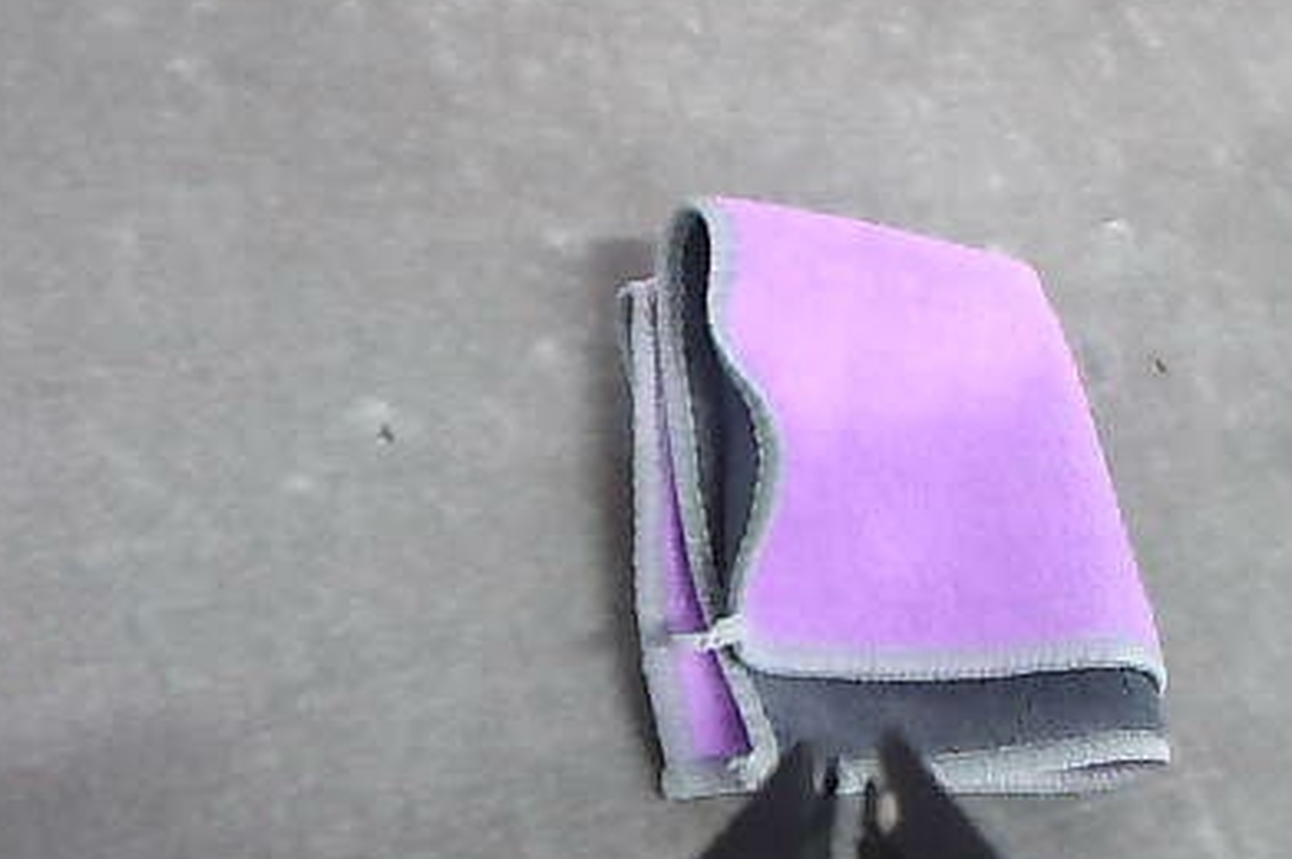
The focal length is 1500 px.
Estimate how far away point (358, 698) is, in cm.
28.1
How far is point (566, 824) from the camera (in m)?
0.286
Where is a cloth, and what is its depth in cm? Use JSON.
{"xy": [883, 543], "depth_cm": 32.2}
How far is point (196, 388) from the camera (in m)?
0.299
